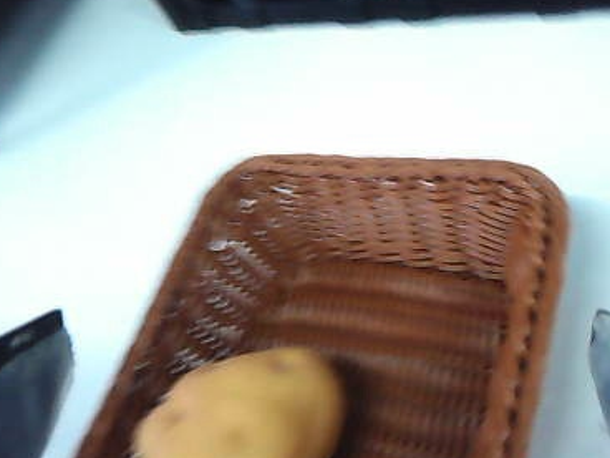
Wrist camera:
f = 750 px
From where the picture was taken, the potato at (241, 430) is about 9 centimeters away.
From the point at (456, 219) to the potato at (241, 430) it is 28 centimeters.
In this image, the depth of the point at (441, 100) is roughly 47 centimeters.
